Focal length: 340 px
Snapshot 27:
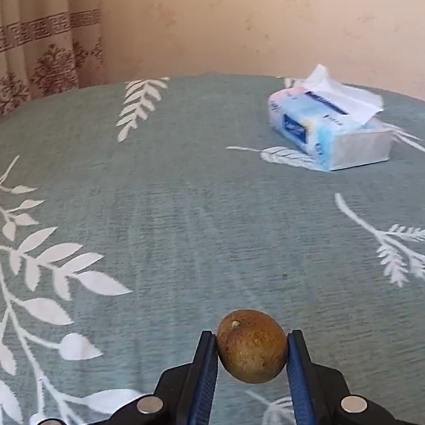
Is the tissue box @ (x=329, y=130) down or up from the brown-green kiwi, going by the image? Up.
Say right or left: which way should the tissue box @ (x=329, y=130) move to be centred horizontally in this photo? Left.
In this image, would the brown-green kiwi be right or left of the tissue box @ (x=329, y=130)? Left.
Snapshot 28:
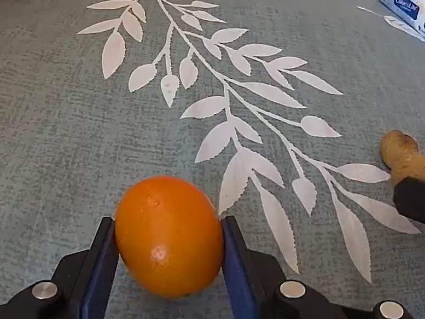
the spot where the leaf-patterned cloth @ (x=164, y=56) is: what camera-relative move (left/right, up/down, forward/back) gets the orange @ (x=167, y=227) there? Left by 0.003 metres, up by 0.090 metres and forward by 0.145 metres.
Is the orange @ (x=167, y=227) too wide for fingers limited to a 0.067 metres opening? No.
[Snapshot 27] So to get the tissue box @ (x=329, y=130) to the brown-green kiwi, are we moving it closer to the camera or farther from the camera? Closer.
